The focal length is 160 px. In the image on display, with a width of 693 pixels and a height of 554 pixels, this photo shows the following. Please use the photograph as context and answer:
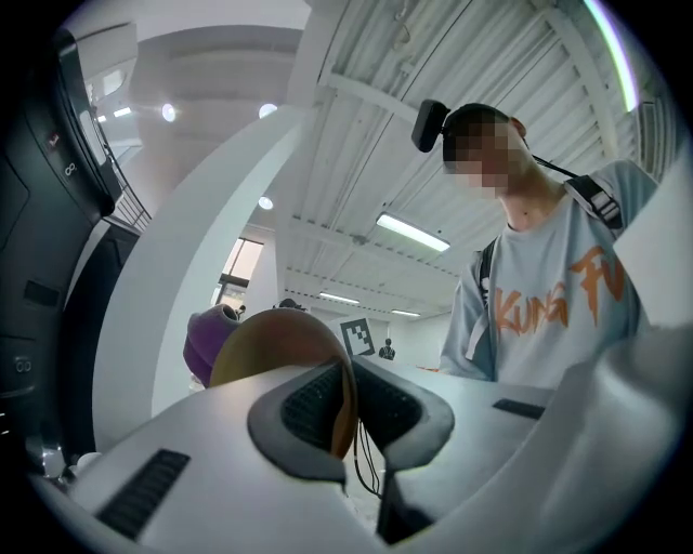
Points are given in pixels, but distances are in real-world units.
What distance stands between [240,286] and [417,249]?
17.282 feet

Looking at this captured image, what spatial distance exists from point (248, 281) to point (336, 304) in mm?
3027

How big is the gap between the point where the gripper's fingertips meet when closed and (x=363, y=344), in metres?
0.097

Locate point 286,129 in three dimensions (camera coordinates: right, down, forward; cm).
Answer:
(-31.9, -81.2, 69.1)

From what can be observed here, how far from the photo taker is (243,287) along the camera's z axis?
16.195 feet

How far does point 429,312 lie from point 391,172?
4634 millimetres

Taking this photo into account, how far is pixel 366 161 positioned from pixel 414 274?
2595 mm

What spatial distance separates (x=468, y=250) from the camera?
2.542 metres

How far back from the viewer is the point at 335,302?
16.692ft

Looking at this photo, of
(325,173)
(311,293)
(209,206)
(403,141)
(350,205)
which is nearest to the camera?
(209,206)

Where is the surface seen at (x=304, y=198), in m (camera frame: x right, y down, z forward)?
(-0.530, -1.049, 2.035)

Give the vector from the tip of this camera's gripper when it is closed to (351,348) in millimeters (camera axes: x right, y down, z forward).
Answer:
(0, 32, 74)

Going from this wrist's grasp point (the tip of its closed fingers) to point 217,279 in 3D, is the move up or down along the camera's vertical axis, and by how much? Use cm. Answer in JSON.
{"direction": "up", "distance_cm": 4.4}

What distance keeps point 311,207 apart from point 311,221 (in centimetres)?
28.8

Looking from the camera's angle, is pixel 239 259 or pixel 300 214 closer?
pixel 300 214

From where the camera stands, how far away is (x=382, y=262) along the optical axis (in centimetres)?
321.5

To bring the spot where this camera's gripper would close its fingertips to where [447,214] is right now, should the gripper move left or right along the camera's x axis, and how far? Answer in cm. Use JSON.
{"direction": "right", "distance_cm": 140.9}

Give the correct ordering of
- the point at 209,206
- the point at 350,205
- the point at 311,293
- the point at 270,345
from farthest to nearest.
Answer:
the point at 311,293 → the point at 350,205 → the point at 209,206 → the point at 270,345

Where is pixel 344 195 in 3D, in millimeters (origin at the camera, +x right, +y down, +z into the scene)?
(4, -1035, 1946)

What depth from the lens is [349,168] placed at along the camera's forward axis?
1.606 metres

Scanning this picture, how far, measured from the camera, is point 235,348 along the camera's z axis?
0.118 m

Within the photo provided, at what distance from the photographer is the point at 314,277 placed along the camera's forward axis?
13.544ft

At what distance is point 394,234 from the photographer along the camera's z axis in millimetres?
2485

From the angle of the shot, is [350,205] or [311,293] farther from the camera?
[311,293]

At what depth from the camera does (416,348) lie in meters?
4.946

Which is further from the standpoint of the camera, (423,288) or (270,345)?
(423,288)

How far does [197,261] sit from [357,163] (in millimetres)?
1754
